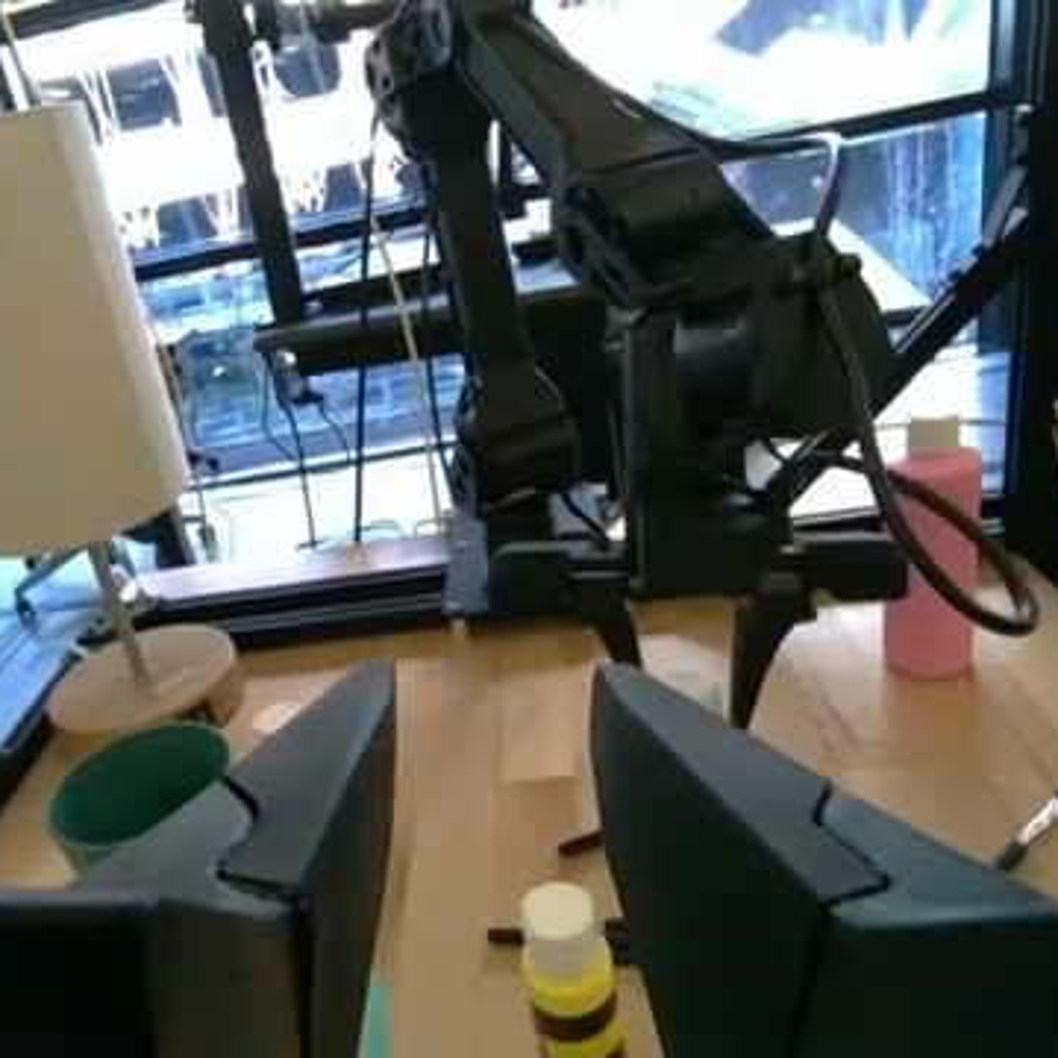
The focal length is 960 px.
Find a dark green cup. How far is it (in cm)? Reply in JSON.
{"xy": [121, 792], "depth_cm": 45.3}
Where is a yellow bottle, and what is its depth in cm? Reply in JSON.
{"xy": [565, 950], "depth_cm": 33.7}
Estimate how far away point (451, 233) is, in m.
0.628
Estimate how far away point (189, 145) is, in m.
3.199
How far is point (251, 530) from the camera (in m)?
2.947
